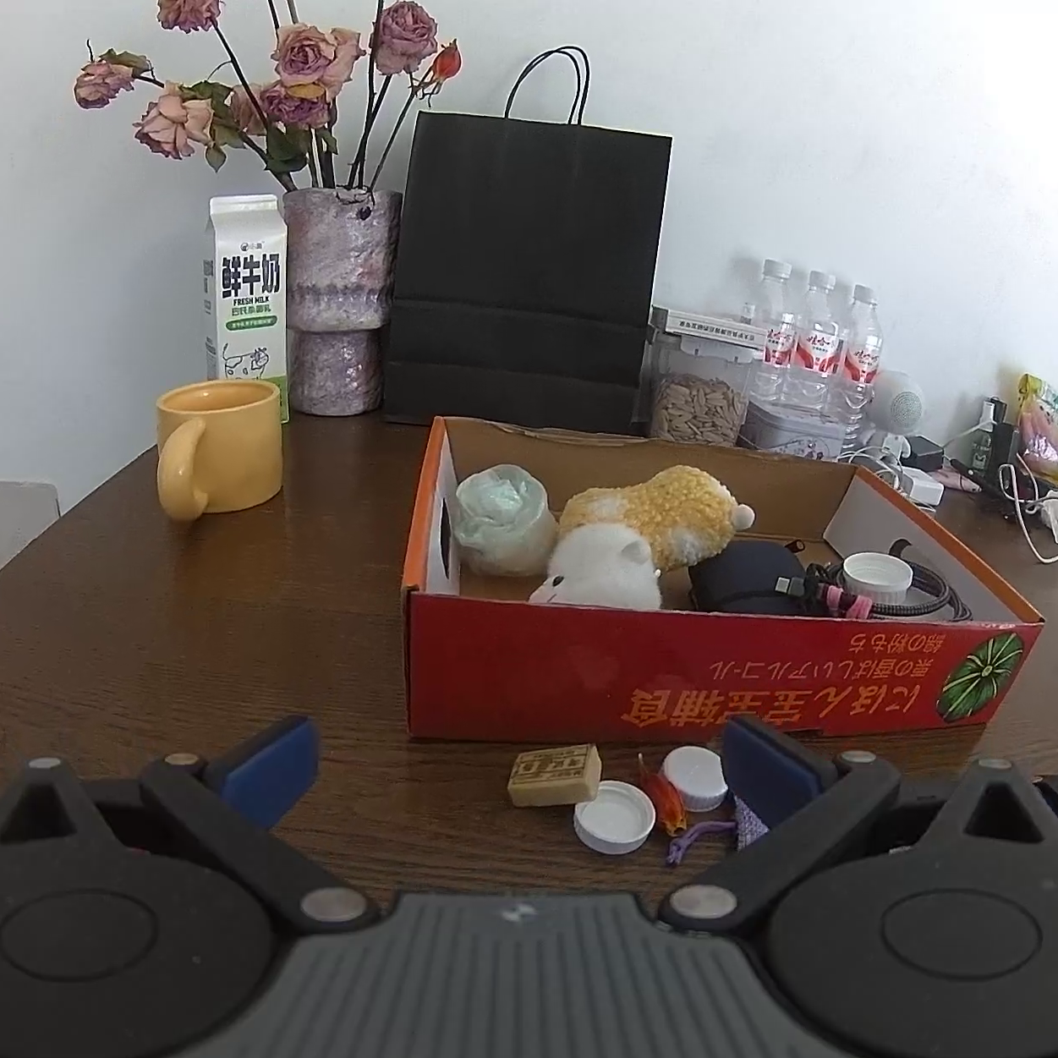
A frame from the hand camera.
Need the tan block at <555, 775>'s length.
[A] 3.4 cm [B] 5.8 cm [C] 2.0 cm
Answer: A
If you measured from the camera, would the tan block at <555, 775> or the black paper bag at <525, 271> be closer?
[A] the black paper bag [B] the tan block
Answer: B
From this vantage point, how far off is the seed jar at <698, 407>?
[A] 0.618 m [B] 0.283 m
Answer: A
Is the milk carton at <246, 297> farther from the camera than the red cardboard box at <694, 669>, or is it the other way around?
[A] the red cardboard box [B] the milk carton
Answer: B
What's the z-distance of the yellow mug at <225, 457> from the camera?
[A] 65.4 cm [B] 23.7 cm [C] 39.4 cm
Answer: C
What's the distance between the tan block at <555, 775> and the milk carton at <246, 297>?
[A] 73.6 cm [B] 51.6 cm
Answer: B
